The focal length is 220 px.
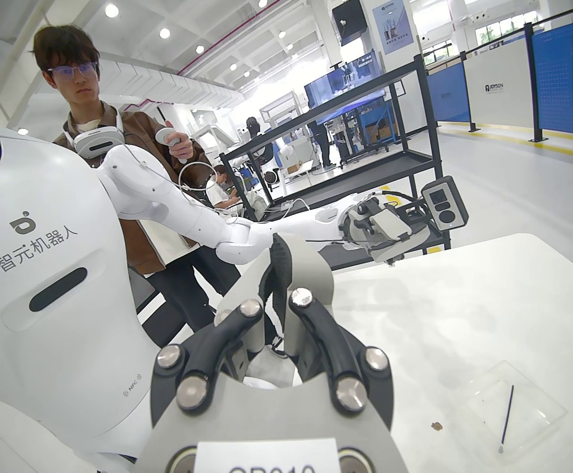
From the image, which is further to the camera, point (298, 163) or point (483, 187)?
point (298, 163)

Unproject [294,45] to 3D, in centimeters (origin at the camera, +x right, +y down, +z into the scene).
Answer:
(22.9, -414.1, 462.0)

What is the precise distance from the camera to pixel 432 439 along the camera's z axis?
0.27 metres

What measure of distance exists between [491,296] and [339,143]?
12.687 feet

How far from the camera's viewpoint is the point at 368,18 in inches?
113.43

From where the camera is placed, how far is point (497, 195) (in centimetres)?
139.5

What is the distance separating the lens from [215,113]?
532.6 cm

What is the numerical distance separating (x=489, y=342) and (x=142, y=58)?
5.08 meters

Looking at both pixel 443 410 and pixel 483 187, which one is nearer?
pixel 443 410

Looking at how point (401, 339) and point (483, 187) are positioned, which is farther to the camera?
point (483, 187)

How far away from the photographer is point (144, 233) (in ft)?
2.35

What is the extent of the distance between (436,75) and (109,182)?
3.96 meters

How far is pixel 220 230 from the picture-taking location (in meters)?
0.53

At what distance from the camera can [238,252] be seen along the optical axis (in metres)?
0.54

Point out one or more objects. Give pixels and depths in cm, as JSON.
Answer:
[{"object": "white label", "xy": [264, 456], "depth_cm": 4.6}]

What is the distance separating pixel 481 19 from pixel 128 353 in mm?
5166

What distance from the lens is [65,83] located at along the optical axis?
21.36 inches

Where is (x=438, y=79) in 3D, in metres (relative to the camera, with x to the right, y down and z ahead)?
(2.101, -2.076, 2.790)
